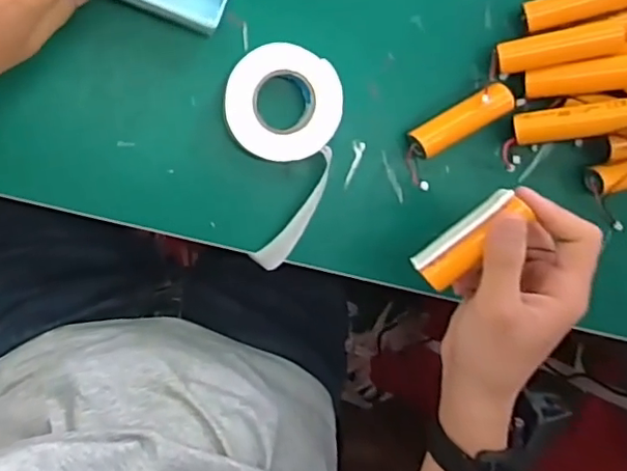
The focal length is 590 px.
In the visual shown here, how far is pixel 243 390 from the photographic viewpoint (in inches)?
18.03

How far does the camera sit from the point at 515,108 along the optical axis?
456 millimetres

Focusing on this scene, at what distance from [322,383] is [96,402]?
22.1cm

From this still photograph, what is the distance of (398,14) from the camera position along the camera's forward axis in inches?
16.94

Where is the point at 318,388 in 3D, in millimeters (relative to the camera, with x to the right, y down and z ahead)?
(-1, 133, 545)

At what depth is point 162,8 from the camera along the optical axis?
358 mm

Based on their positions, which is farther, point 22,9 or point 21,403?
point 21,403

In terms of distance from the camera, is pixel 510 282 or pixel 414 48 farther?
pixel 414 48

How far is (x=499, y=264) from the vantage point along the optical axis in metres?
0.372

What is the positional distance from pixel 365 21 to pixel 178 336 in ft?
0.922

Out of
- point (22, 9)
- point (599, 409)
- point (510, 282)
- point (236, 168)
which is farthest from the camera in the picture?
point (599, 409)

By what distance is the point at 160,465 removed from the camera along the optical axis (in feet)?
1.254

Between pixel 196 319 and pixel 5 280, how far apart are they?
18.0 cm

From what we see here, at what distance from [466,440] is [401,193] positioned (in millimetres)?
164

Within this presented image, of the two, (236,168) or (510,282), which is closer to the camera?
(510,282)

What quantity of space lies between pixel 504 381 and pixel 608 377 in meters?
0.379

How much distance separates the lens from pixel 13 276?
499 mm

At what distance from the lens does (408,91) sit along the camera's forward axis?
43.5cm

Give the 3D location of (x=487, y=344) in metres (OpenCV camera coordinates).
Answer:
(0.096, 0.062, 0.383)

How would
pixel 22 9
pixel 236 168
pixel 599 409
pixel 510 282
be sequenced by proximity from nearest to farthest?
pixel 22 9 → pixel 510 282 → pixel 236 168 → pixel 599 409

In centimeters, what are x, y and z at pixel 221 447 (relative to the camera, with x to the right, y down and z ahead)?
(-6.7, 14.8, 42.2)

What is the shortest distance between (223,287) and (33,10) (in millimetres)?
310

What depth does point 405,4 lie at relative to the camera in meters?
0.431
